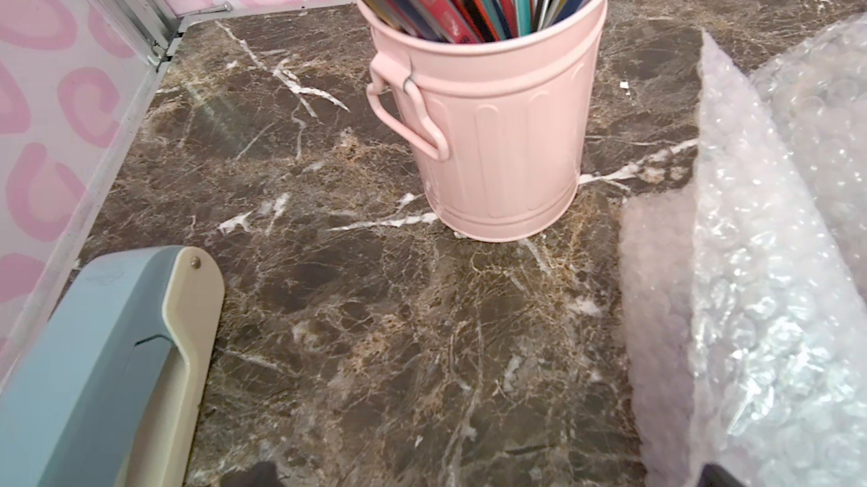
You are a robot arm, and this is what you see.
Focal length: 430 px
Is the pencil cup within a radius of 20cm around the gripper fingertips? yes
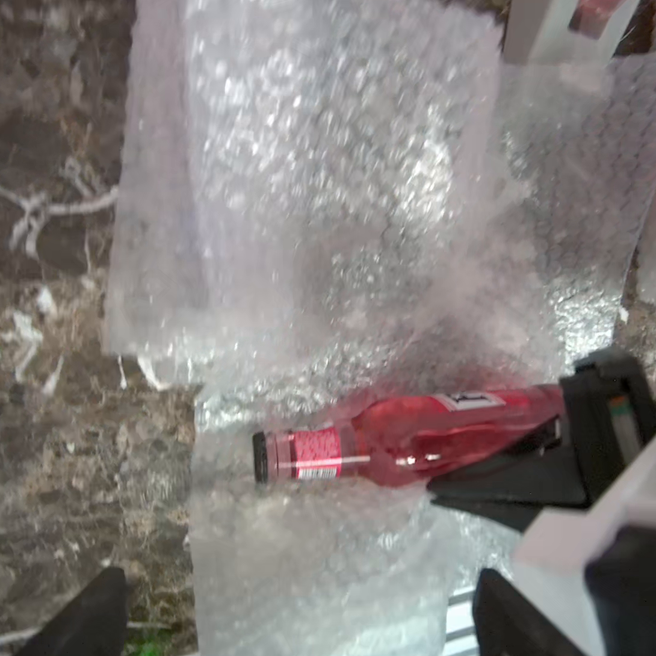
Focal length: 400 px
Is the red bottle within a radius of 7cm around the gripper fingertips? no
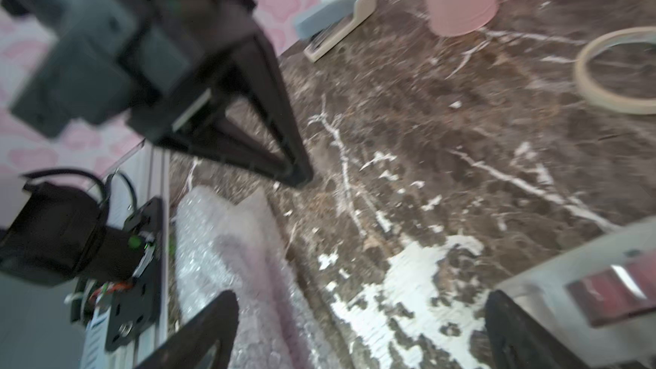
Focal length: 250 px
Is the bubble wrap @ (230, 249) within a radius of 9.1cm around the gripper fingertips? no
